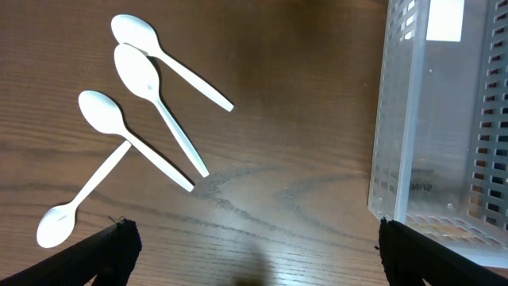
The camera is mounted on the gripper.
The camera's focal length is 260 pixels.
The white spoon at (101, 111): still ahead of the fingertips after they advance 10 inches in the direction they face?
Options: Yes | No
No
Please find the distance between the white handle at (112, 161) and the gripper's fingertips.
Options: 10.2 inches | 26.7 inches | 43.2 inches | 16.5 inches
10.2 inches
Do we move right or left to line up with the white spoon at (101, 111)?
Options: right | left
left
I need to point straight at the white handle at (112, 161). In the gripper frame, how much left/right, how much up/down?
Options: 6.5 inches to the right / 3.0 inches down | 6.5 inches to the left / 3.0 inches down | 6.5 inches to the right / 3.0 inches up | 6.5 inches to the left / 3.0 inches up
6.5 inches to the left / 3.0 inches down
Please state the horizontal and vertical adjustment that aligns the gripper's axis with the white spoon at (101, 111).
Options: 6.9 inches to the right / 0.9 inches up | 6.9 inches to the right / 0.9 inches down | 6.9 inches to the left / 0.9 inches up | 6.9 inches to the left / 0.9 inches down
6.9 inches to the left / 0.9 inches down
